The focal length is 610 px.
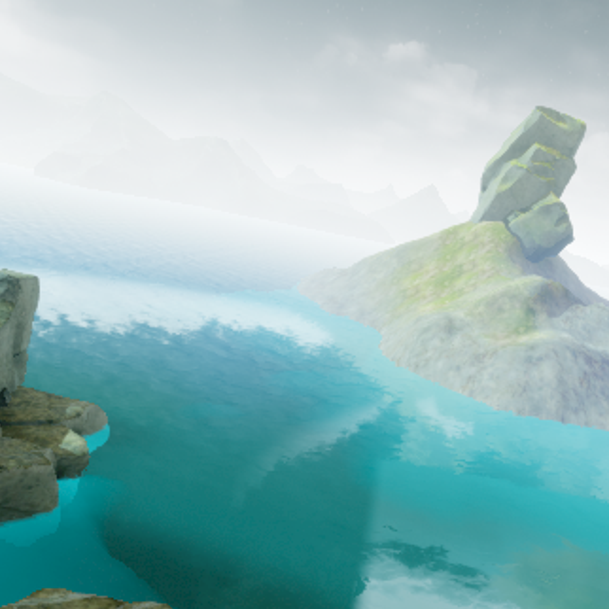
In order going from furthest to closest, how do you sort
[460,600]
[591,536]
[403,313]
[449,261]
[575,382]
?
[449,261], [403,313], [575,382], [591,536], [460,600]

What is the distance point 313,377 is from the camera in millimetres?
50537

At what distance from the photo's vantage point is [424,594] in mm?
27699

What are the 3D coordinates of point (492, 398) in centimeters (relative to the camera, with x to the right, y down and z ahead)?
(1251, 625, 3835)

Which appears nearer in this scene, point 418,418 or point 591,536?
point 591,536

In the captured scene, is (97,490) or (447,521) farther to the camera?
(447,521)

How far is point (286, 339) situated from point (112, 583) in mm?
41121

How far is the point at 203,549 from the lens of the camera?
1167 inches

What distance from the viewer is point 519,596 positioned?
27.3 meters

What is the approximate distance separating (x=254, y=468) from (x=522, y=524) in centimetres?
1710

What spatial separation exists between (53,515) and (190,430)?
815 inches

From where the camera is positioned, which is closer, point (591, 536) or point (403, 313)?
point (591, 536)

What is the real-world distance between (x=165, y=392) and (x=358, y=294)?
81.8 ft

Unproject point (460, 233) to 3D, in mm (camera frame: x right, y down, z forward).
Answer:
(17690, -7738, 67252)

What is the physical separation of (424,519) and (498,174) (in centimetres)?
4920

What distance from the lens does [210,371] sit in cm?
5646

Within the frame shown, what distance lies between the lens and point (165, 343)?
63424mm

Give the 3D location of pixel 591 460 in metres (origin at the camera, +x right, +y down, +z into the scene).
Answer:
(17.37, 9.45, 33.91)

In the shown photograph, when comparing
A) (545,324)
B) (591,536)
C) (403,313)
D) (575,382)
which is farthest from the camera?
(403,313)

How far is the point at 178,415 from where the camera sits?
40341 mm

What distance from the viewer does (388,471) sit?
33.3m

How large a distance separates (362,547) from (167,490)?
10632 mm

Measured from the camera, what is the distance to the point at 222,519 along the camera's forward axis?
31.4m
